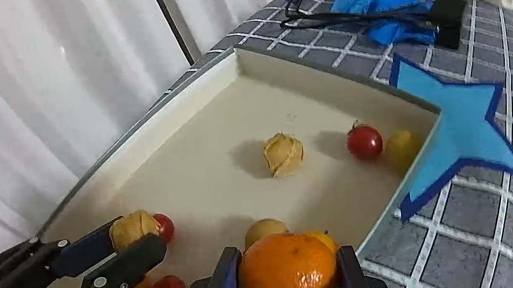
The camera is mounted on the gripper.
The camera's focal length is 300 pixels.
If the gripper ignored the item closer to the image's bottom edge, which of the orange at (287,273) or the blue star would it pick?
the blue star
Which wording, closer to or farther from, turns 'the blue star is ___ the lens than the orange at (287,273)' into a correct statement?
farther from
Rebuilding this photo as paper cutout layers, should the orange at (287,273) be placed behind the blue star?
no
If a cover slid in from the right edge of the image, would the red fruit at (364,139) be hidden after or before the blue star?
after
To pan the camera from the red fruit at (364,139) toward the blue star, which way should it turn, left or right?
right
